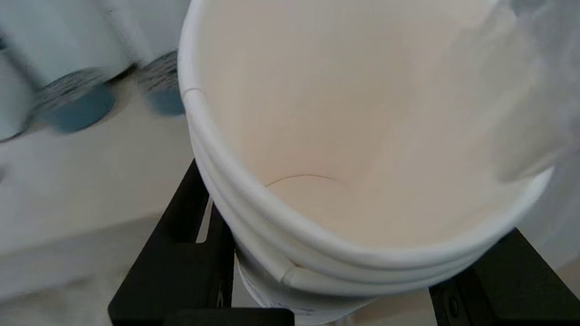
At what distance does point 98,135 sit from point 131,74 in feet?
0.570

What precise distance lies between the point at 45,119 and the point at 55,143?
0.313 feet

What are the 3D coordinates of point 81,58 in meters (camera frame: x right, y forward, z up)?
(-0.368, 0.658, 0.184)

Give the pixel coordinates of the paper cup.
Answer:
[347,112]

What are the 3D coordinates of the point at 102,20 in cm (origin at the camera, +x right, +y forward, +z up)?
(-32.8, 65.0, 24.9)

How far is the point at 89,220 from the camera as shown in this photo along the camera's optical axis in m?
0.473

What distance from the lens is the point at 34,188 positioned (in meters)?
0.542

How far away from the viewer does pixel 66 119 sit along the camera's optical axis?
0.606 m

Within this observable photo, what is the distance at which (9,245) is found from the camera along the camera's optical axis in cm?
47.4

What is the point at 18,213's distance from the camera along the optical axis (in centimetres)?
51.3

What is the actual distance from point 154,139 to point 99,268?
0.633 ft

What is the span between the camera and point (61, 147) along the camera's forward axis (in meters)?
0.600

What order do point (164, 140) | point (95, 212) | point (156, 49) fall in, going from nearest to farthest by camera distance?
1. point (95, 212)
2. point (164, 140)
3. point (156, 49)

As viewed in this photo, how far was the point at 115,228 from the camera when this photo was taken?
1.520 feet

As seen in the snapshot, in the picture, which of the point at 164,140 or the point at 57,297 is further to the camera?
the point at 57,297

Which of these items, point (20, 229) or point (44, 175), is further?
point (44, 175)

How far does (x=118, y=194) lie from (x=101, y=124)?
0.185m

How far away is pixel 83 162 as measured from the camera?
1.838 ft
